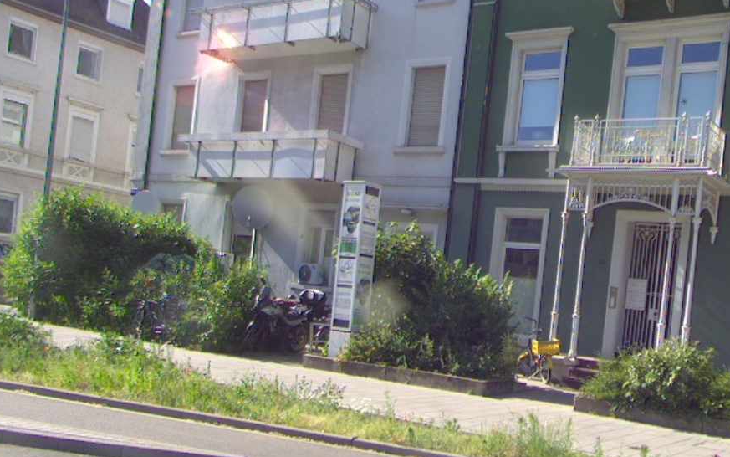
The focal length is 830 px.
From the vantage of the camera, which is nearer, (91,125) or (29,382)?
(29,382)

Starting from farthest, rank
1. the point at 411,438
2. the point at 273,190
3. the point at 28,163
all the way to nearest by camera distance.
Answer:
the point at 28,163 → the point at 273,190 → the point at 411,438

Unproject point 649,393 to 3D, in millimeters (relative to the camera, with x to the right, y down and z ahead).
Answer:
(4137, 2293, 11452)

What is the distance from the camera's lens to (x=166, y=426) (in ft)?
28.0

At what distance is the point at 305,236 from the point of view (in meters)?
23.0

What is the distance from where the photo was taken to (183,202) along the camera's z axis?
26273mm

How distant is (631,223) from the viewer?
17212 mm

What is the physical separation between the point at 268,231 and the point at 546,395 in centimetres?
1148

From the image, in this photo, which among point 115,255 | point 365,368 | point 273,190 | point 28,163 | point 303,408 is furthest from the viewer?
point 28,163

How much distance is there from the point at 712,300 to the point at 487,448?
9.12m

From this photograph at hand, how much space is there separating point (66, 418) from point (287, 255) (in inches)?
581

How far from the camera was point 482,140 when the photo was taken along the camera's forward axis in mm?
19468

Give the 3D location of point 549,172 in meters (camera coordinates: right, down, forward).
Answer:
(4.13, -1.21, 18.24)

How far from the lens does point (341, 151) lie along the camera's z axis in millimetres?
21527

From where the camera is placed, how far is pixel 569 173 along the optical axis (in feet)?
53.7

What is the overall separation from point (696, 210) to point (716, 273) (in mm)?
1593

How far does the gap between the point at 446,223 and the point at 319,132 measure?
17.0ft

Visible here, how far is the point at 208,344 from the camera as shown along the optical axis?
1735cm

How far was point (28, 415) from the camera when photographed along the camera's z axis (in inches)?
332

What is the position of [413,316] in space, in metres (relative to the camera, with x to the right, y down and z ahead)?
(0.95, 1.63, 15.87)

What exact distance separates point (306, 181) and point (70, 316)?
6.37 metres

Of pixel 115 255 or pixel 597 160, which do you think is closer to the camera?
pixel 597 160

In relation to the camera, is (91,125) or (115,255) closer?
(115,255)
